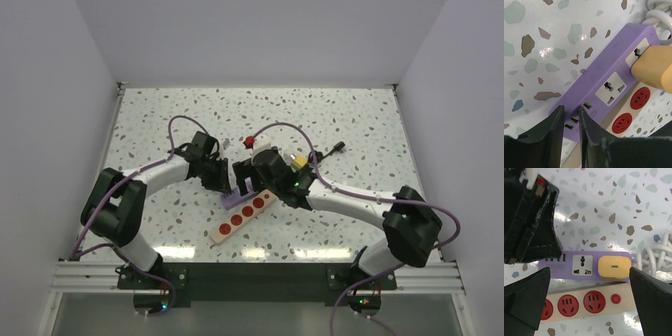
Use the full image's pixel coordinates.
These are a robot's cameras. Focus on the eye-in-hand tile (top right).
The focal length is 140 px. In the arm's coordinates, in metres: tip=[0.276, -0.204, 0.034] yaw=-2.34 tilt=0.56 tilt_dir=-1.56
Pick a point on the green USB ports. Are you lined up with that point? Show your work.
Green USB ports: pixel (587, 104)
Spot straight below the gripper: (571, 107)
Gap right in the image: about 0.017 m
Gap up in the image: about 0.003 m
Image right, in the arm's axes = (cos(yaw), sin(yaw)) = (cos(-2.34), sin(-2.34)) = (-0.696, -0.718)
Image up, in the arm's axes = (-sin(yaw), cos(yaw)) = (0.718, -0.696)
Move = gap right * image right + gap up * image up = 0.017 * (-0.696, -0.718) + 0.003 * (0.718, -0.696) = (-0.010, -0.014) m
New position = tip + move = (0.276, -0.204) + (-0.010, -0.014) = (0.266, -0.218) m
Length of the move = sqrt((-0.010)^2 + (-0.014)^2) = 0.017 m
Lined up (within 0.02 m)? 0.017 < 0.02, so yes
